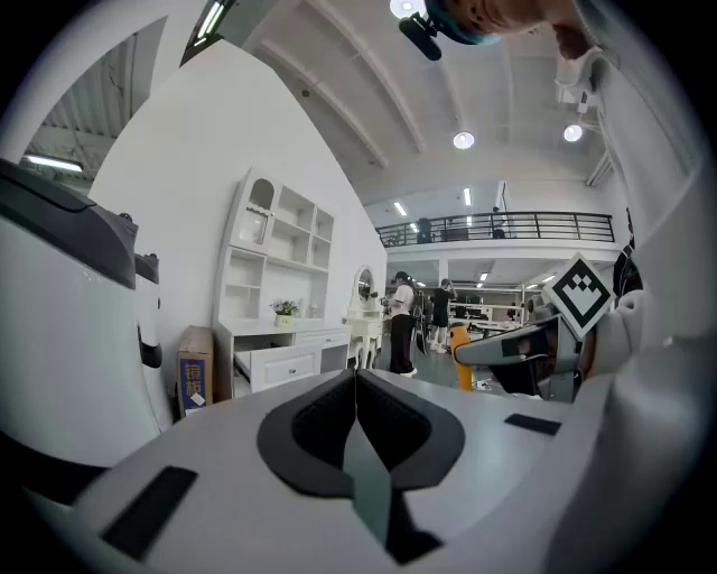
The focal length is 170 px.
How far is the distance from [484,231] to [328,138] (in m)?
5.29

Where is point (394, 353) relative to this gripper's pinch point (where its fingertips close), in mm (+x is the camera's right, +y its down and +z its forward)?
(535, 884, 2156)

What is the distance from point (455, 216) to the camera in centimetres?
475.5

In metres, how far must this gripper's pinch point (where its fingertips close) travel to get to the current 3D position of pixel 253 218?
1.37

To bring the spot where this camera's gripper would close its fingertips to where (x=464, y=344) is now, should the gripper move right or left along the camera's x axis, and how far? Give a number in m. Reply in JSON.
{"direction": "right", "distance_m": 0.117}

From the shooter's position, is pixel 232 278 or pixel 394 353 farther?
pixel 394 353

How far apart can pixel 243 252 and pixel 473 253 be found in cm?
511.1

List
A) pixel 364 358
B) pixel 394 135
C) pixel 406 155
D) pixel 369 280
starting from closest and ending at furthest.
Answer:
pixel 364 358, pixel 369 280, pixel 394 135, pixel 406 155

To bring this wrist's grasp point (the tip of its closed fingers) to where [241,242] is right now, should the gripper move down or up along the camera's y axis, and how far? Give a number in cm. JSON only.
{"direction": "up", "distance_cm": 36.4}

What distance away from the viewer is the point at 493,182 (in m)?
4.27

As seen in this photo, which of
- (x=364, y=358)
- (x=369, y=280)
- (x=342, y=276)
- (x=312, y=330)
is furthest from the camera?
(x=369, y=280)

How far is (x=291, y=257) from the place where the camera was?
5.412 feet

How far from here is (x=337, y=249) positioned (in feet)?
7.39

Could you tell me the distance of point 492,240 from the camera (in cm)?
373.9

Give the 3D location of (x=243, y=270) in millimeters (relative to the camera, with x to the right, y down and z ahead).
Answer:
(-943, -140, 1260)

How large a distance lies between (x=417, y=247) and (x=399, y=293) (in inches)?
126.21

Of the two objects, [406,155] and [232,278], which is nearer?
[232,278]

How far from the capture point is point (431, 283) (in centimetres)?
536.3

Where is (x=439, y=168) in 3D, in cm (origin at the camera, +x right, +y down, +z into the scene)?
(272.3, -389.1, 453.5)

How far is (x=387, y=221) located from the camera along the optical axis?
5.83m

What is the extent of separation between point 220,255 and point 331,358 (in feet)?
4.42

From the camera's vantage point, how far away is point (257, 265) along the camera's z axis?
1248 mm

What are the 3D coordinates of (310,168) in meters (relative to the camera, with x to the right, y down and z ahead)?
(-0.560, -1.465, 1.797)

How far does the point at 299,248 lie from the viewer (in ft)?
5.28

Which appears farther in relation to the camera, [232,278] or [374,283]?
[374,283]

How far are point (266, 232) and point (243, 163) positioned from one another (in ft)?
2.55

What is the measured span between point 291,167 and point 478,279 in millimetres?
6343
